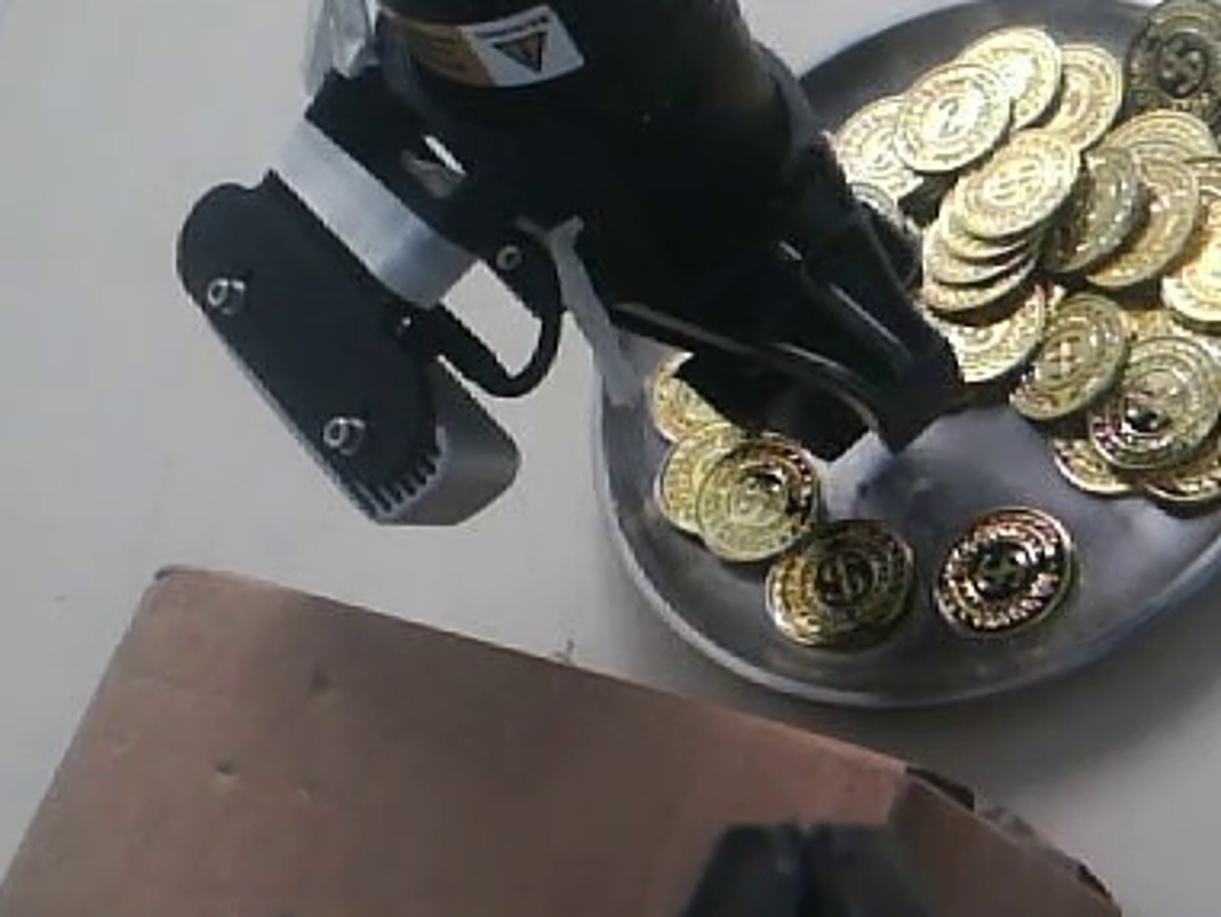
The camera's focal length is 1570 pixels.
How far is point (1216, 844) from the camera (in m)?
0.327
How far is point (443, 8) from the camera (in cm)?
24.1
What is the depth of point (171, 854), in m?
0.310
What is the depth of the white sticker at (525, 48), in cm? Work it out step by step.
True size ≈ 1.5 cm
Opposite edges: (482, 60), (572, 36)
Size in the image = √((572 − 482)² + (60 − 36)²) = 93 px
Distance from the camera = focal length × true size ÷ size in the image = 1570 × 1.5 ÷ 93 = 25.3 cm
